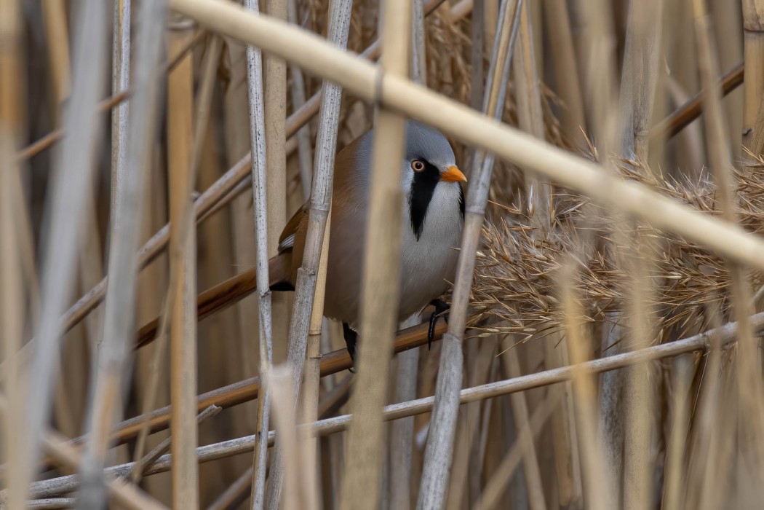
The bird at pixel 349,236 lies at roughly 49 cm from the camera.
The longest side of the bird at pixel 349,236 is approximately 15 cm.
